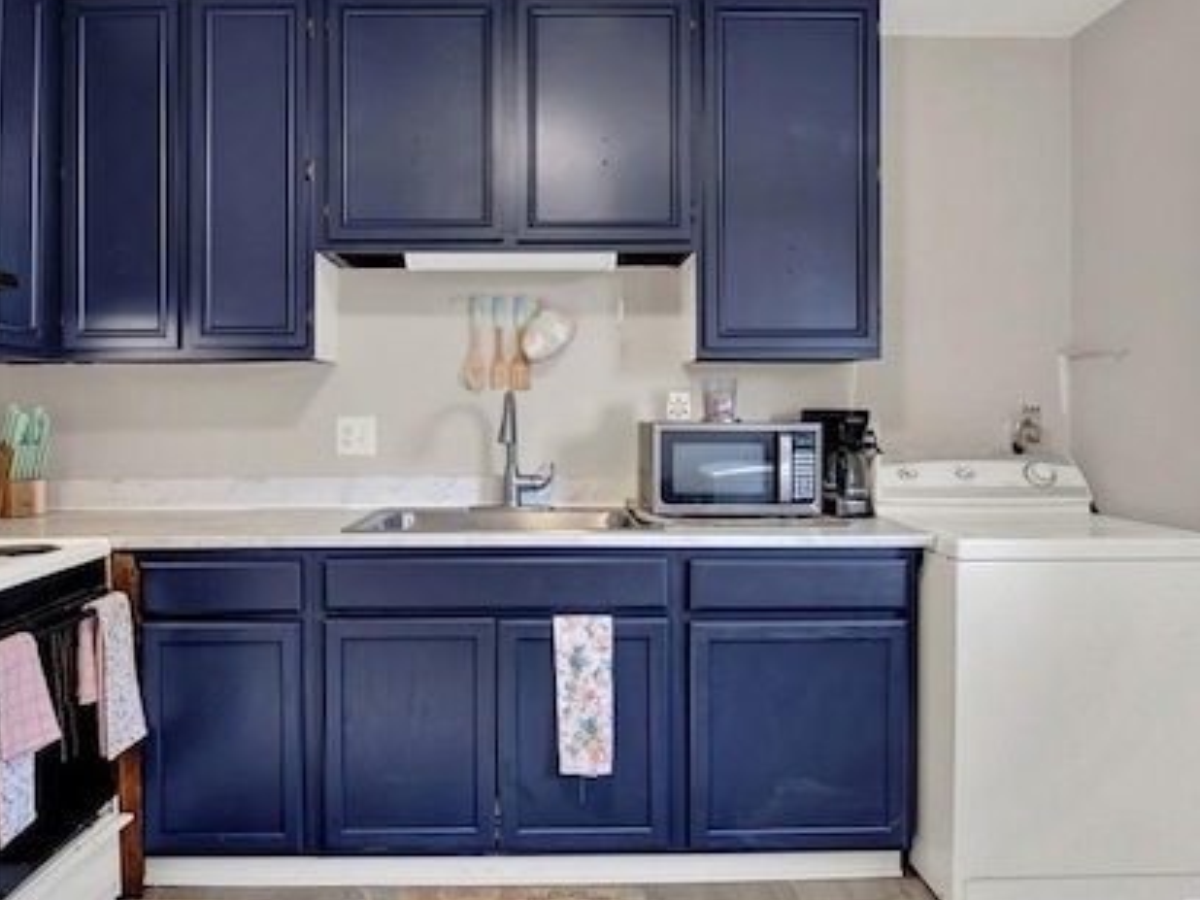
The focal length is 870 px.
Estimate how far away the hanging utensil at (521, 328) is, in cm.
276.8
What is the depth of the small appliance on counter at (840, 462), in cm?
256.2
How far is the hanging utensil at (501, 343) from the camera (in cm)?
277.1
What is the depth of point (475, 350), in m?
2.78
